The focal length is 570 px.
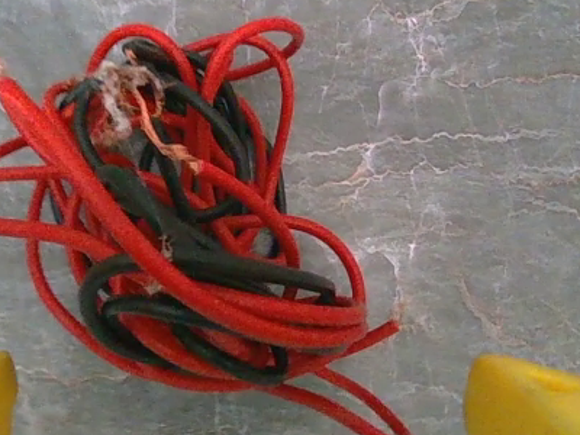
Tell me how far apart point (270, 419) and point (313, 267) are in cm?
4.5

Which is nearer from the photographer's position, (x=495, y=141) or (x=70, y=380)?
(x=70, y=380)

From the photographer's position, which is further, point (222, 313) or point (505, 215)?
point (505, 215)

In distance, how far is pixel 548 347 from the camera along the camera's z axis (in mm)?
182

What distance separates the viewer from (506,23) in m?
0.184

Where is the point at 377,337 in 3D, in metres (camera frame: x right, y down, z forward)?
(0.024, 0.034, 0.167)

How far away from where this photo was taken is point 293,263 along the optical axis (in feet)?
0.450

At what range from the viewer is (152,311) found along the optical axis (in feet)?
0.308

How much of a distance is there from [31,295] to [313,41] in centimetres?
11.3

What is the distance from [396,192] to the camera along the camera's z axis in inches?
6.94

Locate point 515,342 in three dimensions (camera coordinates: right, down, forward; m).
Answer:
(0.068, 0.037, 0.181)

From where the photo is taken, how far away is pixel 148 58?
134 mm

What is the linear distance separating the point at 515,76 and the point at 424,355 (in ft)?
0.303

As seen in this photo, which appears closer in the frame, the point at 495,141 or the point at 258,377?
the point at 258,377

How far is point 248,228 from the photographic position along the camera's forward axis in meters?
0.148

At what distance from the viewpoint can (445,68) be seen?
0.180 metres

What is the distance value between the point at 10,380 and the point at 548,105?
0.171m
